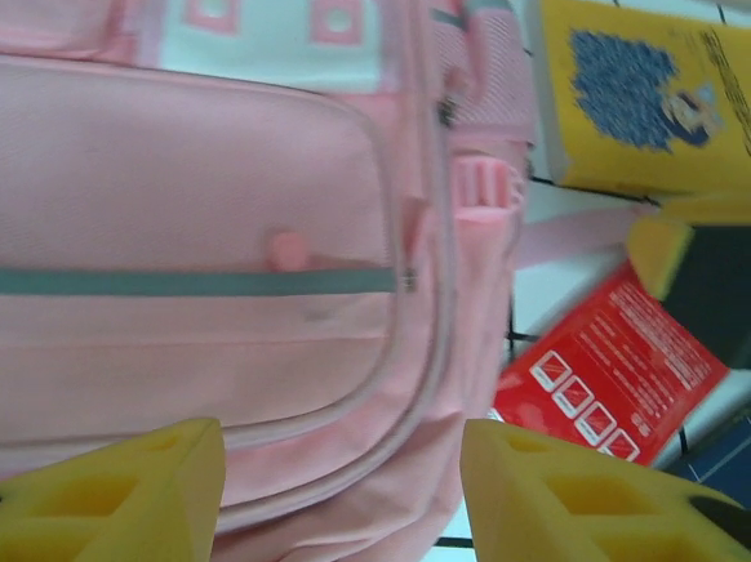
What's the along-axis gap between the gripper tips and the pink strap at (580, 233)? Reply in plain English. Along where the gripper points, the separation between its tips and the pink strap at (580, 233) is 210 mm.
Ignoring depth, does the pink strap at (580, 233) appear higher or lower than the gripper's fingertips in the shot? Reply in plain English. In the shot, the pink strap at (580, 233) appears higher than the gripper's fingertips.
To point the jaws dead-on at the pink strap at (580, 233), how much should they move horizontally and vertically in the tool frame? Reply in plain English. The sideways and vertical offset from the gripper's axis to the pink strap at (580, 233) is 143 mm to the right and 50 mm down.
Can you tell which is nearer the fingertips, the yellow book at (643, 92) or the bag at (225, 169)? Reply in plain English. Of the two candidates, the yellow book at (643, 92) and the bag at (225, 169), the one nearest the TCP is the bag.
